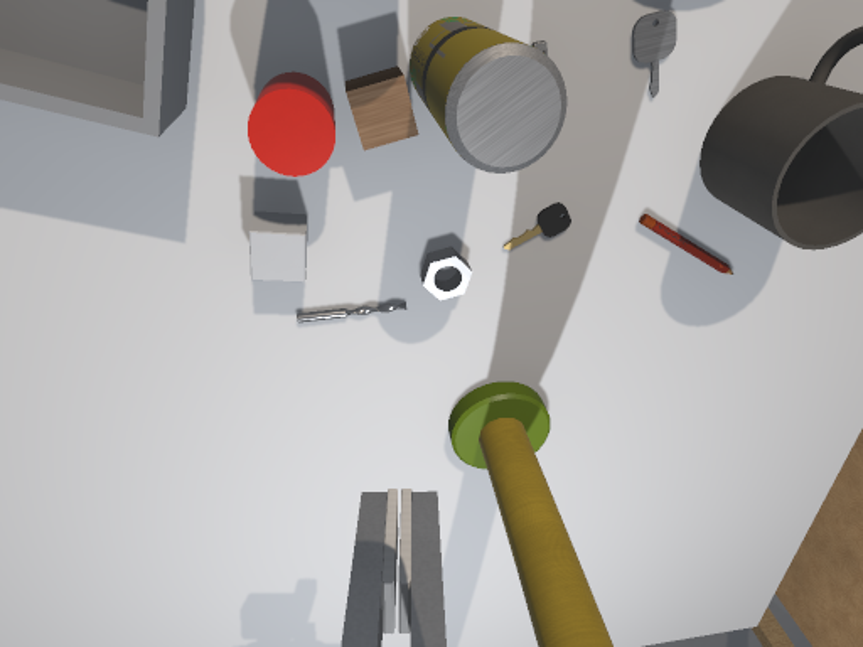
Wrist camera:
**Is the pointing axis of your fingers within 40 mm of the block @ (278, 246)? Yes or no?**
no

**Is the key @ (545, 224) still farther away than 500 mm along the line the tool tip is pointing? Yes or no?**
no

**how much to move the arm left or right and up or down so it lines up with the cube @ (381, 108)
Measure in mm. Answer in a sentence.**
The offset is 15 mm to the left and 78 mm up.

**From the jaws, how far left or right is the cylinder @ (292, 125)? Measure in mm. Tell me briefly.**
Roughly 61 mm to the left for the cylinder @ (292, 125).

